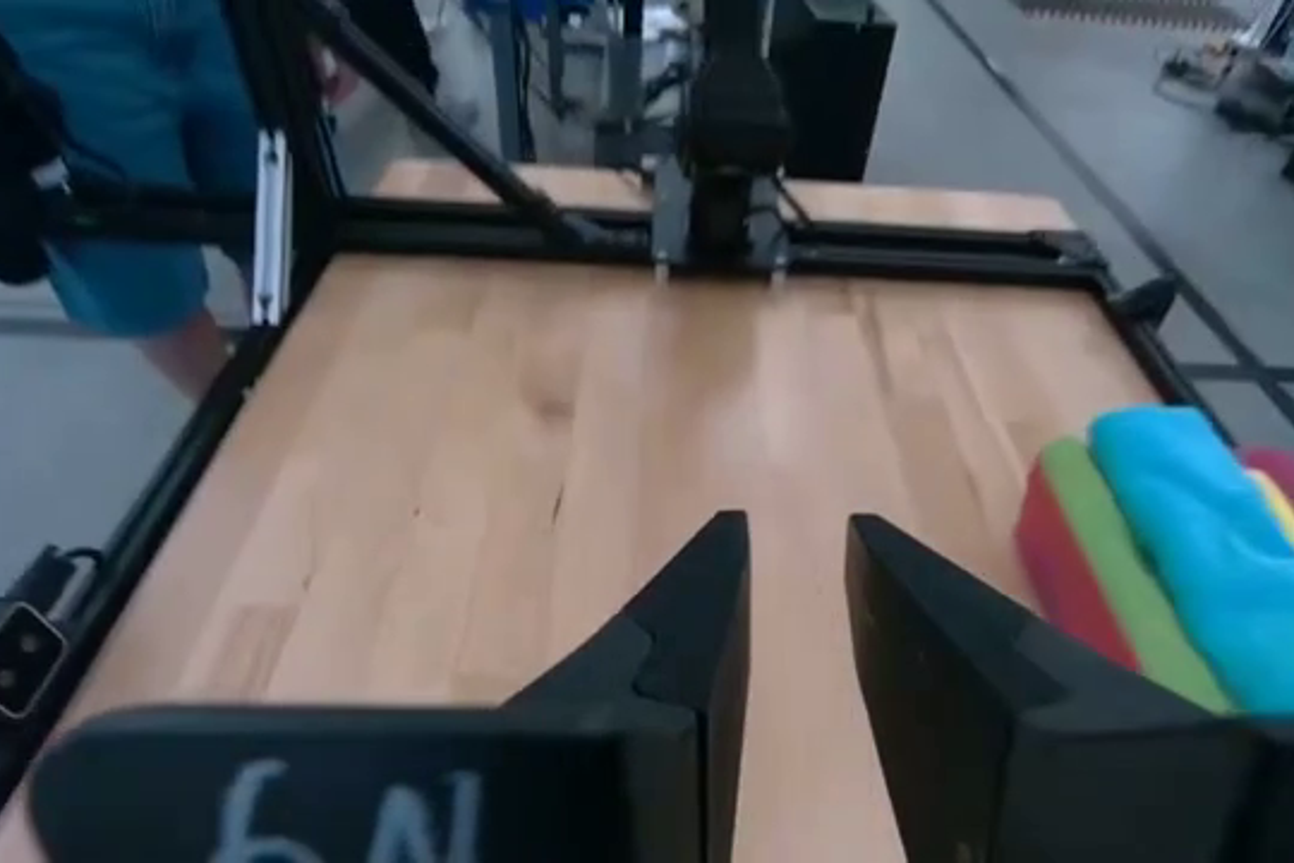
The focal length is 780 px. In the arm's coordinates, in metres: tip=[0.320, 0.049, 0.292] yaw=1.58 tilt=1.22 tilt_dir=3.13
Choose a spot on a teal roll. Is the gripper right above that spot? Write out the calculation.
Teal roll: at (1220, 576)
Going straight down, the gripper lands: below the picture
Offset right in the picture ≈ 0.258 m
Offset up in the picture ≈ 0.173 m
Picture right, in the arm's axes = (cos(yaw), sin(yaw)) = (cos(1.58), sin(1.58)) = (-0.009, 1.000)
Picture up, in the arm's axes = (-sin(yaw), cos(yaw)) = (-1.000, -0.009)
Move = offset right * picture right + offset up * picture up = 0.258 * (-0.009, 1.000) + 0.173 * (-1.000, -0.009) = (-0.175, 0.256) m
Target = tip + move = (0.320, 0.049) + (-0.175, 0.256) = (0.145, 0.305) m
Length of the move = sqrt((-0.175)^2 + 0.256^2) = 0.310 m
Lined up (within 0.02 m)? 0.310 >= 0.02, so no
